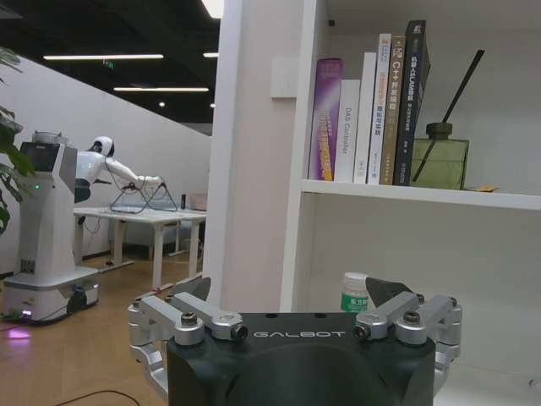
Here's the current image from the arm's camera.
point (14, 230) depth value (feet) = 10
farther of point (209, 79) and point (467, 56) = point (209, 79)
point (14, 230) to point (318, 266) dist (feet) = 11
